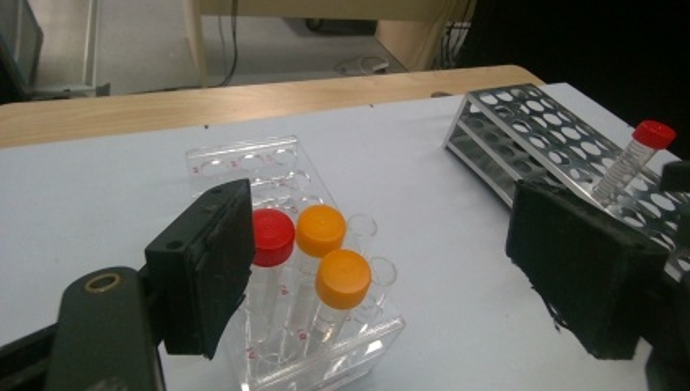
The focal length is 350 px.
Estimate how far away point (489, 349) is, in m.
0.252
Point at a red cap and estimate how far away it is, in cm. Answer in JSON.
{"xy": [274, 227], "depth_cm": 13.5}
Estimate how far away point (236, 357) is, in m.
0.156
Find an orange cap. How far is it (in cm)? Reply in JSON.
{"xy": [344, 274], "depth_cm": 13.3}
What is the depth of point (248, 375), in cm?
15.0
